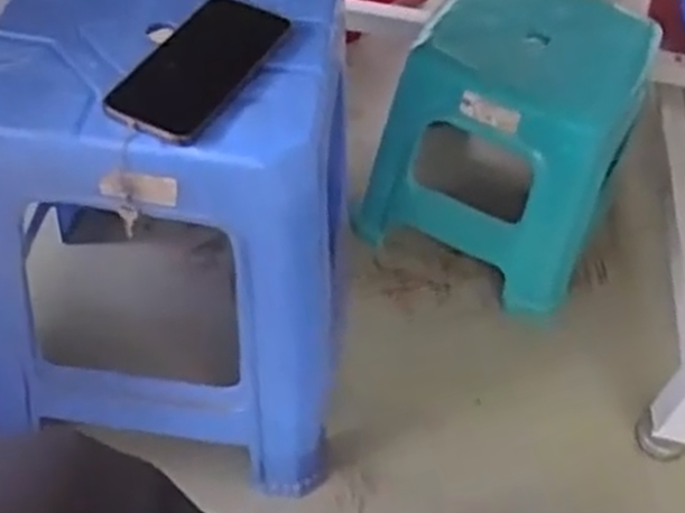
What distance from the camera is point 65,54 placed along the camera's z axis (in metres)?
0.689

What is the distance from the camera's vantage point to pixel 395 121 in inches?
41.29

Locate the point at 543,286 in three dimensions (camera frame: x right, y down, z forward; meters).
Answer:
(0.227, 0.034, 1.031)

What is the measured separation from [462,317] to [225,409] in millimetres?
373

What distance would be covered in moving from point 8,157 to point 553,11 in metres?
0.639

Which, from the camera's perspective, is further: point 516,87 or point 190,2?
point 516,87

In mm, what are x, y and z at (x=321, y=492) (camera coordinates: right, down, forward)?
(-22, 242, 918)

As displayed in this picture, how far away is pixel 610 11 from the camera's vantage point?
3.371 ft

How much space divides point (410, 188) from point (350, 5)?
28.1cm

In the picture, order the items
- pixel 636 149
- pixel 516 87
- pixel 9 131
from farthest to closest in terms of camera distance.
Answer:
1. pixel 636 149
2. pixel 516 87
3. pixel 9 131

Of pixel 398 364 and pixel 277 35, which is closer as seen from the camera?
pixel 277 35

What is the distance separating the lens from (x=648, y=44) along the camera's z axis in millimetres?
1007

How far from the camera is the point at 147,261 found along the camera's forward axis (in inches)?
43.88

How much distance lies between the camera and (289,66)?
27.10 inches

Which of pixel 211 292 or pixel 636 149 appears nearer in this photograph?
pixel 211 292

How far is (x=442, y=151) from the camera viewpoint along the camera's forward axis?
1.276 meters

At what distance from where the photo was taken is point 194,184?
2.086 feet

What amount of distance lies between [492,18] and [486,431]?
443 millimetres

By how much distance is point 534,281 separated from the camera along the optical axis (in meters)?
1.033

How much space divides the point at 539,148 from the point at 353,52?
1.650ft

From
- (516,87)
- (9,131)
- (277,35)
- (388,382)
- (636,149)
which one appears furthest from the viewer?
(636,149)

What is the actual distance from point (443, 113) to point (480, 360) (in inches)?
11.20

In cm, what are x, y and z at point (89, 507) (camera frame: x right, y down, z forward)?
(-13.6, 13.5, 47.0)
